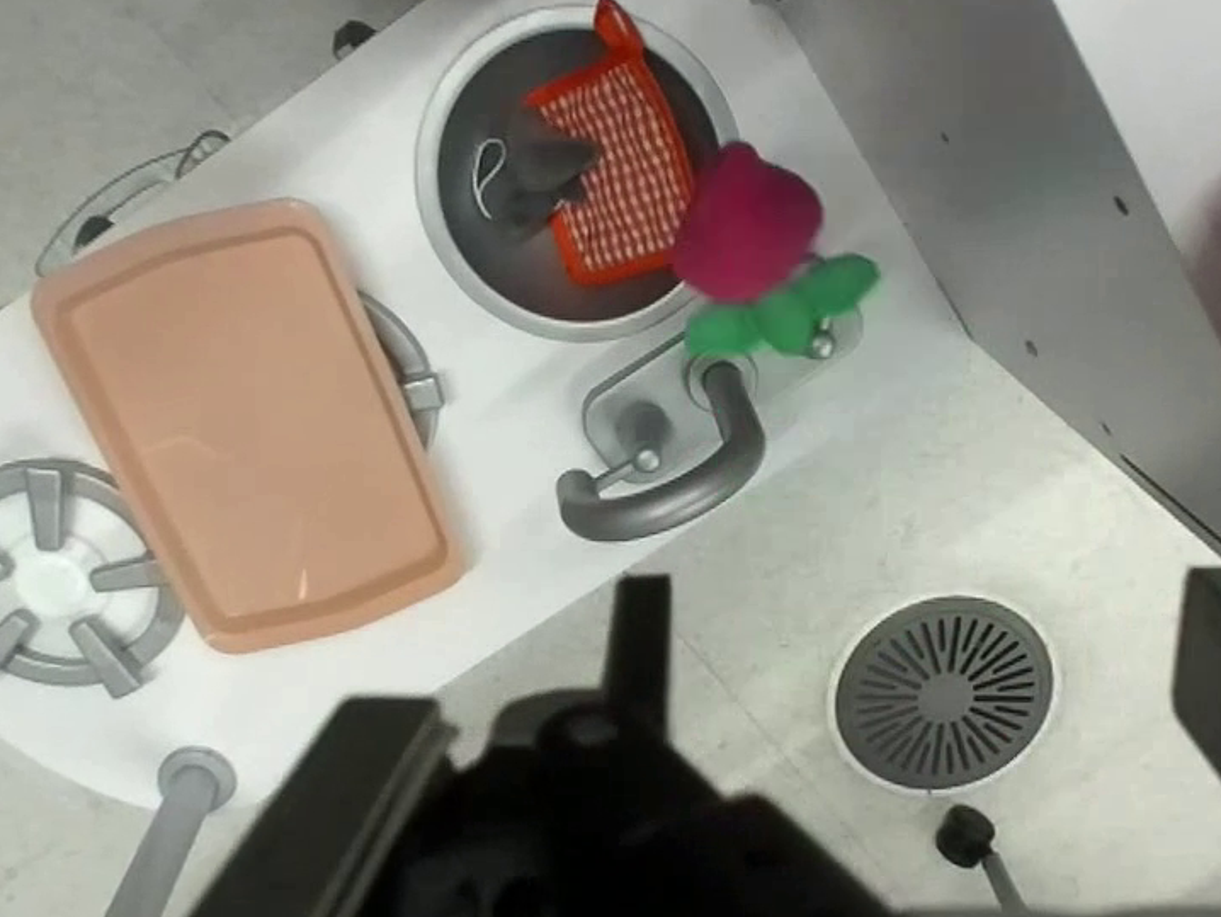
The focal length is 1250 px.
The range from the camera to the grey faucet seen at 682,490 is 533 mm.
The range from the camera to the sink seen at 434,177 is 623 mm.
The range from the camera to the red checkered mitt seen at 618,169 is 642 mm.
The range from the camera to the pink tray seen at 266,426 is 636 mm.
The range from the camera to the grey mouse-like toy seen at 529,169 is 645 mm.
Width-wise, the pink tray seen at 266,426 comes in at 152 mm.
